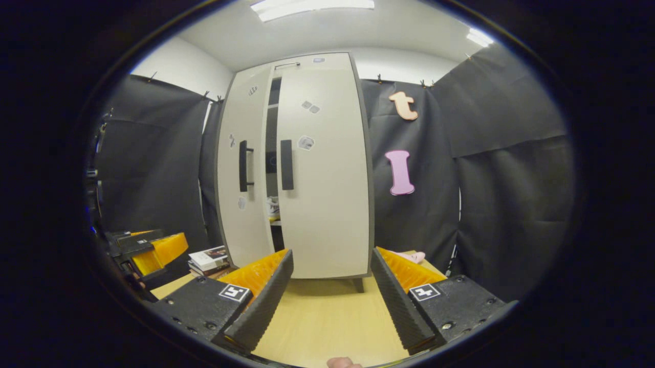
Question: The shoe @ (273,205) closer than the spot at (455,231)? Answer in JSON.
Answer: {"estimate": true}

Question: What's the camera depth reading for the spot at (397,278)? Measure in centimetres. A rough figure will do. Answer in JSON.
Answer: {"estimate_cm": 9}

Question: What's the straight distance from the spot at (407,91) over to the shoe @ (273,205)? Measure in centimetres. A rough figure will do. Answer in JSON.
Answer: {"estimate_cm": 130}

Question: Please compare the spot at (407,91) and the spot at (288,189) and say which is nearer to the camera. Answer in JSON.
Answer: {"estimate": "spot at (288,189)"}

